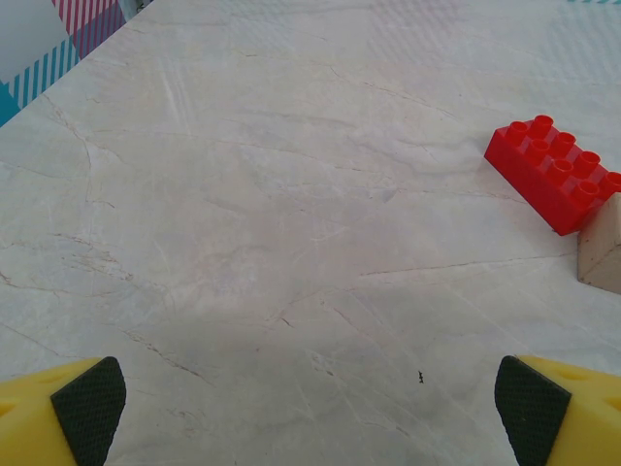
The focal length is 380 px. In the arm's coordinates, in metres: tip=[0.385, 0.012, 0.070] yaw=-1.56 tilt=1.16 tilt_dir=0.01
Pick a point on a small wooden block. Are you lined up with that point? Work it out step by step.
Small wooden block: at (600, 237)
Spot straight below the gripper: (307, 433)
Error right in the picture ≈ 0.126 m
Error up in the picture ≈ 0.069 m
Picture right, in the arm's axes = (cos(yaw), sin(yaw)) = (cos(-1.56), sin(-1.56)) = (0.011, -1.000)
Picture up, in the arm's axes = (-sin(yaw), cos(yaw)) = (1.000, 0.011)
Move = error right × picture right + error up × picture up = 0.126 × (0.011, -1.000) + 0.069 × (1.000, 0.011) = (0.070, -0.125) m
Goal = tip + move = (0.385, 0.012) + (0.070, -0.125) = (0.455, -0.113) m
Length of the move = √(0.070² + (-0.125)²) = 0.143 m
Lined up (within 0.02 m)? 0.143 ≥ 0.02, so no
